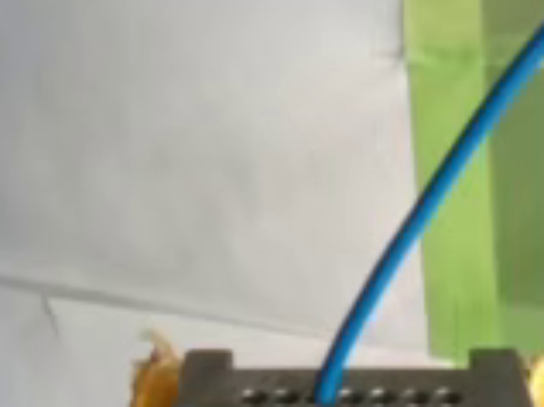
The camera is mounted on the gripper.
### In this picture, how far from the camera is the point at (473, 94)?
35.8 cm

### Which is nearest the camera out of the point at (189, 53) and the point at (135, 364)?
The point at (189, 53)

### how far away is the point at (22, 76) from the camera in this shot
43.1 cm

### How far away does the point at (128, 299) sit from the point where this was shot?
45.2 cm

### Quick check: how far is the point at (189, 53) from the point at (135, 364)?
14.9 cm

### What's the distance to the point at (395, 333) from the camera position?
40.3 cm

